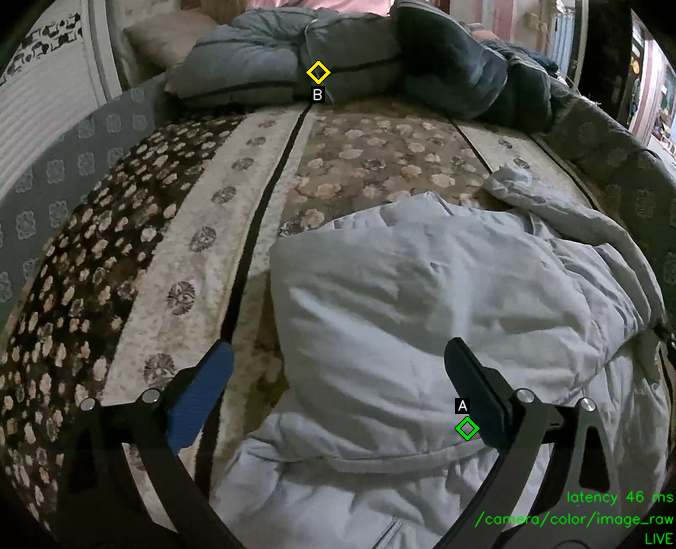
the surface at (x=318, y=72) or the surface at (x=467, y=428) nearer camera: The surface at (x=467, y=428).
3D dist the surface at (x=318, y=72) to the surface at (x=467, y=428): 88.2 centimetres.
